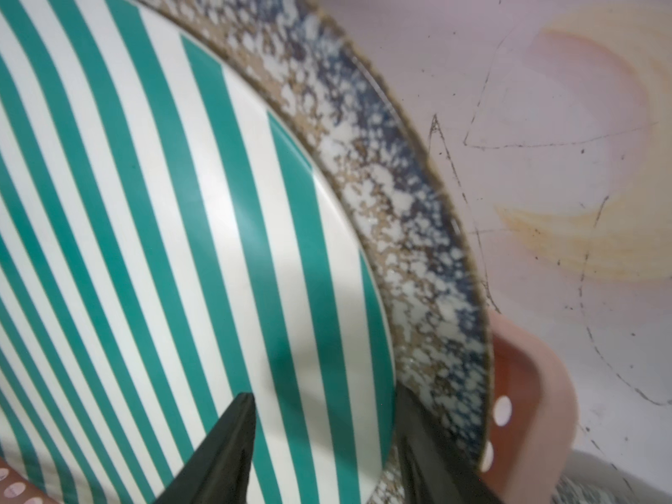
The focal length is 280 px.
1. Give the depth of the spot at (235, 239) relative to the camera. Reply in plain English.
Its depth is about 8.1cm.
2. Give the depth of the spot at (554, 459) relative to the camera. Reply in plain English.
Its depth is about 8.3cm.
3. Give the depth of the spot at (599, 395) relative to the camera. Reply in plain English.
Its depth is about 15.7cm.
